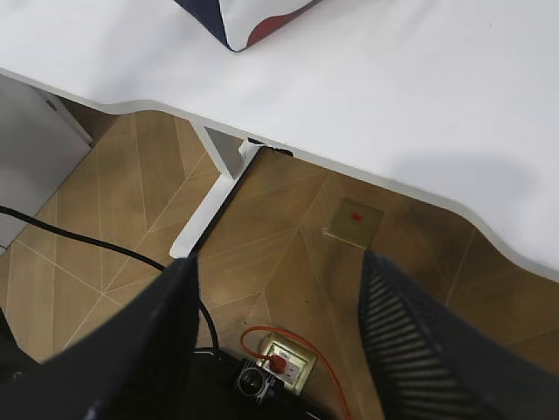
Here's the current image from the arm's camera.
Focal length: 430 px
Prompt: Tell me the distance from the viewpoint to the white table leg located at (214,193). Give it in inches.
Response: 53.0

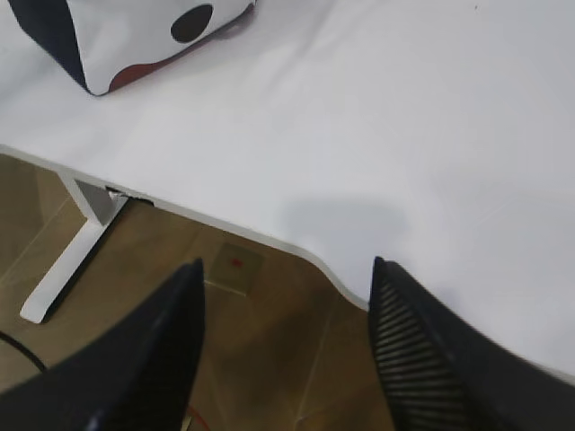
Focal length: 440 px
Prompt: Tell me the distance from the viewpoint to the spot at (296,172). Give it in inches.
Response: 15.7

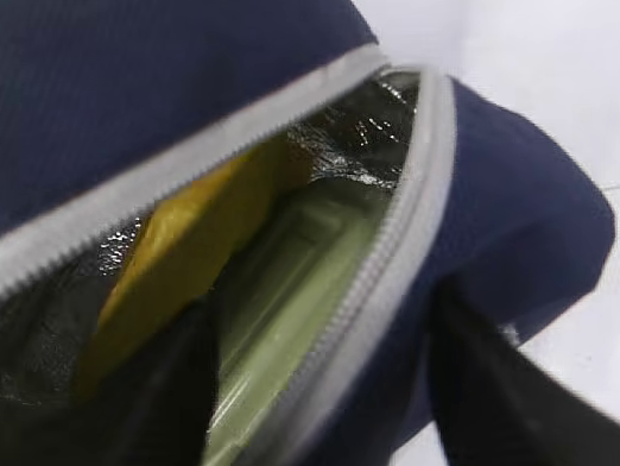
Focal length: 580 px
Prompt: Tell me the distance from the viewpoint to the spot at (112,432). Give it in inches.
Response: 3.0

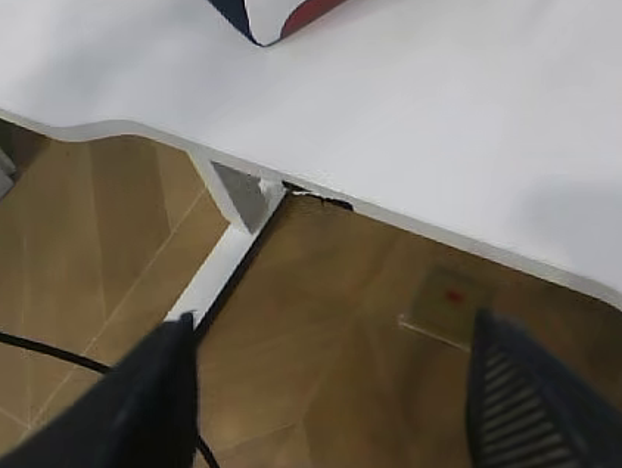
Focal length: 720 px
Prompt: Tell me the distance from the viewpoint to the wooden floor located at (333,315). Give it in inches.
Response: 50.4

